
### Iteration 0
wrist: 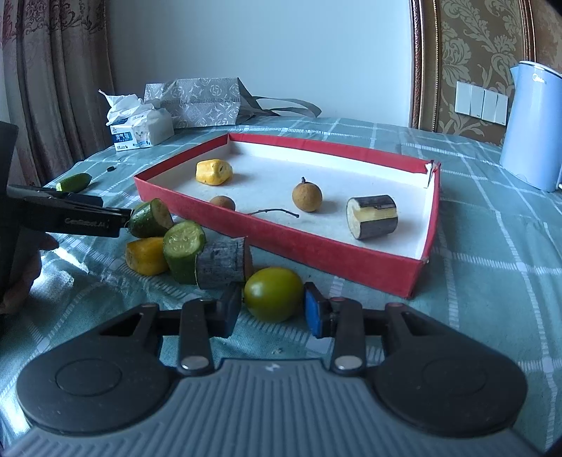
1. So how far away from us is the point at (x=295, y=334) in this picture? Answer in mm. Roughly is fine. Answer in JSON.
{"answer_mm": 144}
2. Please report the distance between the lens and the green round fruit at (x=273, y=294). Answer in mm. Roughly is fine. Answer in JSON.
{"answer_mm": 139}
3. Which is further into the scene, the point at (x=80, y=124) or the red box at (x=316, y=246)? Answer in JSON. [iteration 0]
{"answer": "point at (x=80, y=124)"}

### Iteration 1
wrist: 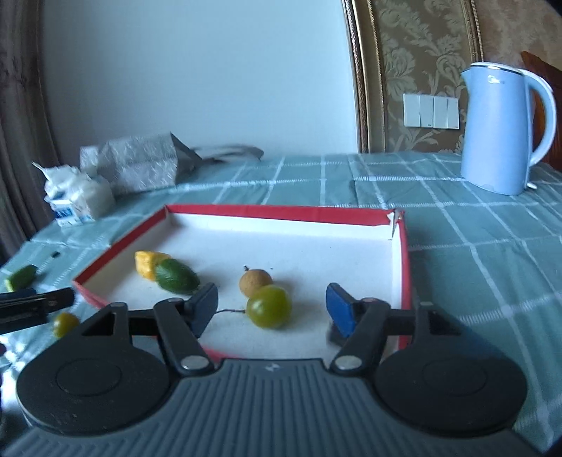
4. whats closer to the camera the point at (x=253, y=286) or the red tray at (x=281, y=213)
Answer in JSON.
{"answer": "point at (x=253, y=286)"}
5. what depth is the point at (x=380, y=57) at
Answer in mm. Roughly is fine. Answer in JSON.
{"answer_mm": 520}
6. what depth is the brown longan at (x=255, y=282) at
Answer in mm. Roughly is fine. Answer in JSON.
{"answer_mm": 212}

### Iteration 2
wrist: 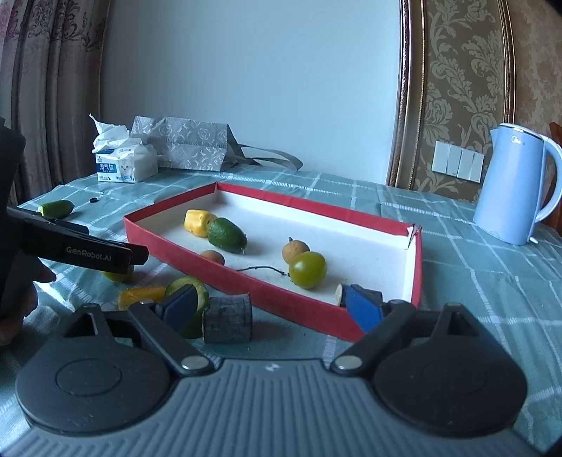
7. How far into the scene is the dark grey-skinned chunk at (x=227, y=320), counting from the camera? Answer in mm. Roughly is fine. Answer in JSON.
{"answer_mm": 160}
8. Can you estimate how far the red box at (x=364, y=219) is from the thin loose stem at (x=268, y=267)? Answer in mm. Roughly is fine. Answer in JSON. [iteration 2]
{"answer_mm": 151}
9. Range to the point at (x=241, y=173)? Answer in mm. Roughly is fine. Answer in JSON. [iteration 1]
{"answer_mm": 549}
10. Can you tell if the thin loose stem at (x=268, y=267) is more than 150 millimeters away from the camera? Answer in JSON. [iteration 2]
{"answer": true}
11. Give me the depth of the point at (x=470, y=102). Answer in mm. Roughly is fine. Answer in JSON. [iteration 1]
{"answer_mm": 342}
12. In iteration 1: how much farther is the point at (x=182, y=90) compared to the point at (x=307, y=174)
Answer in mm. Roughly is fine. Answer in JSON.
{"answer_mm": 222}
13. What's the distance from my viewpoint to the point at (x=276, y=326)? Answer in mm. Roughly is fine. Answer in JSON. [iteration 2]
{"answer_mm": 193}
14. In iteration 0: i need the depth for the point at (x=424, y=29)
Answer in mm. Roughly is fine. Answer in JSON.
{"answer_mm": 443}
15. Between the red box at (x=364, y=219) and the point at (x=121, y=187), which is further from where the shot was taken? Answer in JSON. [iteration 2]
{"answer": "point at (x=121, y=187)"}
